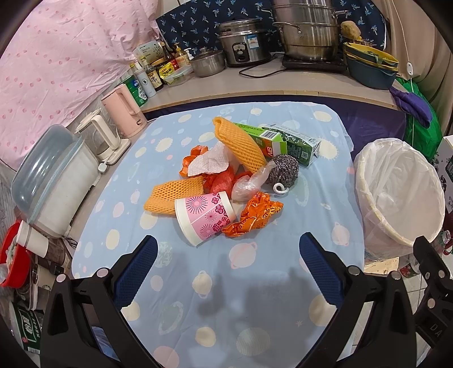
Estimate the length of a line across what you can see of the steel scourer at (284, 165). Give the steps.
Real size ≈ 5.2 cm
Endpoints: (281, 184), (287, 154)
Size in the image = √((287 − 281)² + (184 − 154)²) = 31 px
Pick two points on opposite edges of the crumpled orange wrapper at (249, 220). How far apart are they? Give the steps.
Real size ≈ 8.1 cm
Endpoints: (233, 237), (270, 200)
Size in the image = √((270 − 233)² + (237 − 200)²) = 52 px
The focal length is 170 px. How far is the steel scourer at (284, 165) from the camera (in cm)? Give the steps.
Depth = focal length × real size / size in the image = 170 × 5.2 / 31 = 28.5 cm
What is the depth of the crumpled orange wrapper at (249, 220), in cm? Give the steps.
Depth = focal length × real size / size in the image = 170 × 8.1 / 52 = 26.5 cm
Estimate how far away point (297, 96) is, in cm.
47.1
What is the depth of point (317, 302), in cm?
17.7
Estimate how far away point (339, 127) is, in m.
0.37
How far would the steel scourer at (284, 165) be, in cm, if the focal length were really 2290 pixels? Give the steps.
Depth = focal length × real size / size in the image = 2290 × 5.2 / 31 = 384.1 cm
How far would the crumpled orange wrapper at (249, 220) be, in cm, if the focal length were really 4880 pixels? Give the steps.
Depth = focal length × real size / size in the image = 4880 × 8.1 / 52 = 760.2 cm
